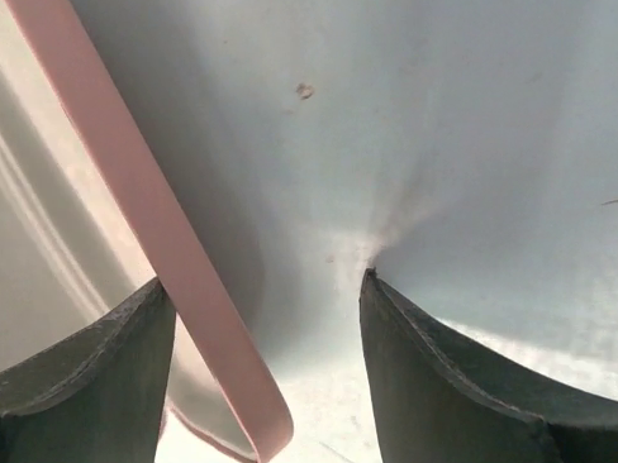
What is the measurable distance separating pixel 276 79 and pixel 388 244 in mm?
52

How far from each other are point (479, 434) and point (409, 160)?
3.00 inches

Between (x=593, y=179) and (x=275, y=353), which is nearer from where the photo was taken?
(x=593, y=179)

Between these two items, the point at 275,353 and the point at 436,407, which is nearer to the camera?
the point at 436,407

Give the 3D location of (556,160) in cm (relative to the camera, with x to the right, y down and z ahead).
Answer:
(5.3, -1.5, 12.0)

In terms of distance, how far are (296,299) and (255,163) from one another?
0.142 feet

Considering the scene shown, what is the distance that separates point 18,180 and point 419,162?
0.132 metres

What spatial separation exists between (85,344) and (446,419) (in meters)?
0.062

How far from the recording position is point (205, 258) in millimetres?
132

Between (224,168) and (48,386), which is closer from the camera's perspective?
(48,386)

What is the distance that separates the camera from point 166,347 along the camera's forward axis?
0.134 m

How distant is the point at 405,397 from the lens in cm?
10.5

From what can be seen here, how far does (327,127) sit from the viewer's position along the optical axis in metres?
0.138

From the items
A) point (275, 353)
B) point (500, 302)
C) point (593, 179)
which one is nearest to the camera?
point (593, 179)

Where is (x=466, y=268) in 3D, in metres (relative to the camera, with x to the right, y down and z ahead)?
(0.039, 0.009, 0.139)

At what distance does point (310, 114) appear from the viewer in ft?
0.455

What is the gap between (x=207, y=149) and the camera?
15.7cm

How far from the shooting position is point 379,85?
0.422ft

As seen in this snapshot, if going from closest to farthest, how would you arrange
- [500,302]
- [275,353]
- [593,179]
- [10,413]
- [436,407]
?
[10,413] < [436,407] < [593,179] < [500,302] < [275,353]

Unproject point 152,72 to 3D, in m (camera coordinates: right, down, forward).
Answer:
(-0.045, -0.046, 0.153)

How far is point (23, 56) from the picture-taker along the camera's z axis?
152 millimetres

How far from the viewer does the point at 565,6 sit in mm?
107

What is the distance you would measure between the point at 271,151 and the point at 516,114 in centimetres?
6.2
